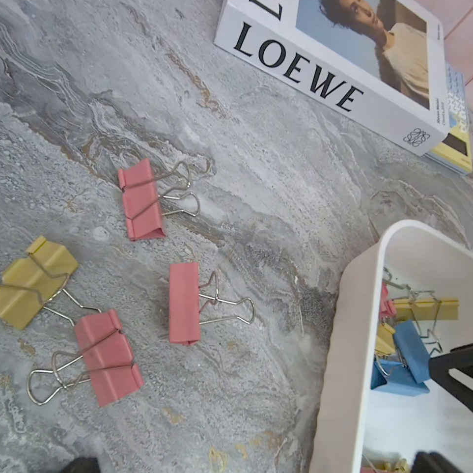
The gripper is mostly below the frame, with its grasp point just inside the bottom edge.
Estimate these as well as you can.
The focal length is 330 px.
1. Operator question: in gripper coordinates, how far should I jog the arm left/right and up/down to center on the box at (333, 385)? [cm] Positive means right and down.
[5.7, 8.8]
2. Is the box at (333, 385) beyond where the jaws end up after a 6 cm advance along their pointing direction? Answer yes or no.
Yes.
